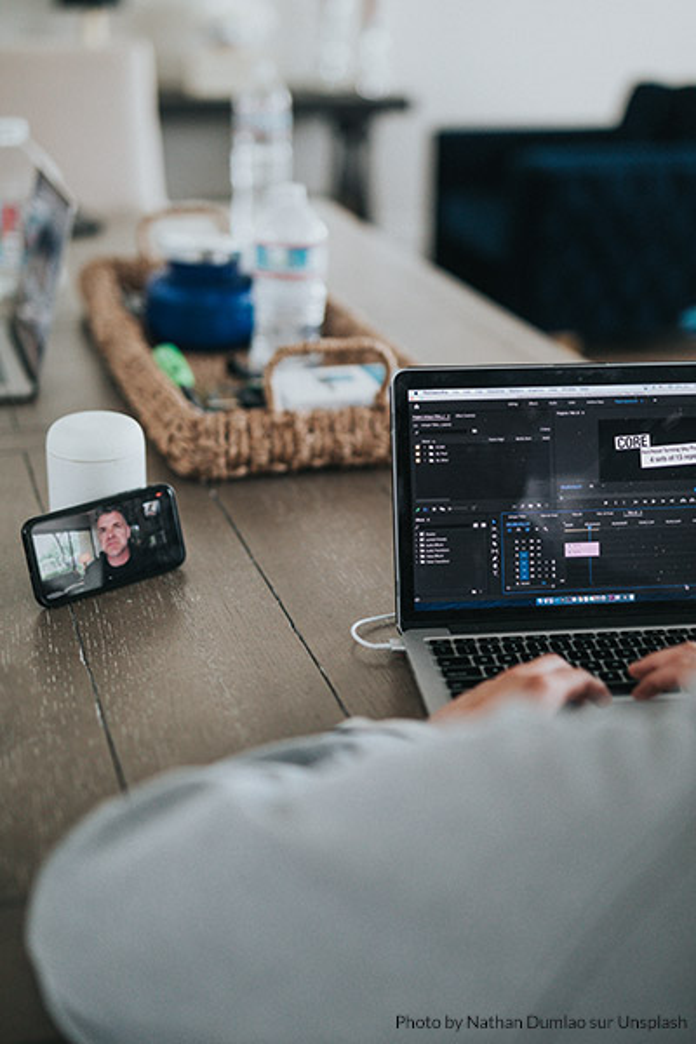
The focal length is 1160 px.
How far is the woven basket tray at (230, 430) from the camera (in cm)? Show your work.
Opposite edges: (79, 288), (406, 365)
Physical size parallel to the image plane ≈ 39.3 cm
Size in pixels = √((406 - 79)² + (365 - 288)²) = 336 px
Depth = focal length · physical size / size in pixels = 1160 · 39.3 / 336 = 135.7 cm
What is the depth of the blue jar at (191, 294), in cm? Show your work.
Opposite edges: (197, 237), (197, 352)
Physical size parallel to the image plane ≈ 17.0 cm
Size in pixels = 352 - 237 = 115 px
Depth = focal length · physical size / size in pixels = 1160 · 17.0 / 115 = 171.5 cm
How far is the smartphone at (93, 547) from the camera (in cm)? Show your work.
Opposite edges: (27, 567), (181, 526)
Physical size parallel to the image plane ≈ 14.6 cm
Size in pixels = √((181 - 27)² + (567 - 526)²) = 159 px
Depth = focal length · physical size / size in pixels = 1160 · 14.6 / 159 = 106.5 cm
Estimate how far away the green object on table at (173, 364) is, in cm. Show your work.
Opposite edges: (156, 345), (194, 387)
Physical size parallel to the image plane ≈ 7.5 cm
Size in pixels = √((194 - 156)² + (387 - 345)²) = 57 px
Depth = focal length · physical size / size in pixels = 1160 · 7.5 / 57 = 152.6 cm
